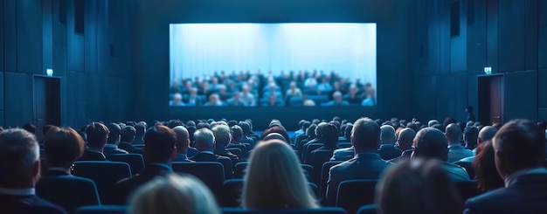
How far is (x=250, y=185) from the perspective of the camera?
272 cm

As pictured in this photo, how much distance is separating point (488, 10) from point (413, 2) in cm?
634

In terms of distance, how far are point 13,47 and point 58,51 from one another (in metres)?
2.68

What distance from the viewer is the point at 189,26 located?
74.0 feet

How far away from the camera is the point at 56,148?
406 centimetres

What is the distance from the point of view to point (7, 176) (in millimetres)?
2998

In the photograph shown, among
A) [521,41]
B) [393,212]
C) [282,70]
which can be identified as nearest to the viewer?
[393,212]

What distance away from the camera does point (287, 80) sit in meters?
22.3

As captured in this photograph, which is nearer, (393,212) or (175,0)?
(393,212)

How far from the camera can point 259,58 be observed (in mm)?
22453

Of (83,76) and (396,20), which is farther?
(396,20)

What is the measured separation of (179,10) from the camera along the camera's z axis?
2258 cm

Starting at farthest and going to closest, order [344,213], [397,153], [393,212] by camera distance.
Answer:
1. [397,153]
2. [344,213]
3. [393,212]

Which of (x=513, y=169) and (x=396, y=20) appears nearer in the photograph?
(x=513, y=169)

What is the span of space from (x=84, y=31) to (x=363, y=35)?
899 cm

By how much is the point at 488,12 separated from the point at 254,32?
8.41m

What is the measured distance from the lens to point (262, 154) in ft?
8.83

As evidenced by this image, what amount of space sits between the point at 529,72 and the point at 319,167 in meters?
8.35

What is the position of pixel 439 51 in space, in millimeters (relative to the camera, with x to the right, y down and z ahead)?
(4783, -1582, 20016)

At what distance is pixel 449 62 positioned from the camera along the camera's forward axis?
1917 cm

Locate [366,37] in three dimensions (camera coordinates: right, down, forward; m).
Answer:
(3.01, -2.24, 22.56)

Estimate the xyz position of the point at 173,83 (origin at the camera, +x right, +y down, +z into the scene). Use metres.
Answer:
(-3.25, -0.77, 22.66)

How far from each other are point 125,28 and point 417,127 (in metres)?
13.9
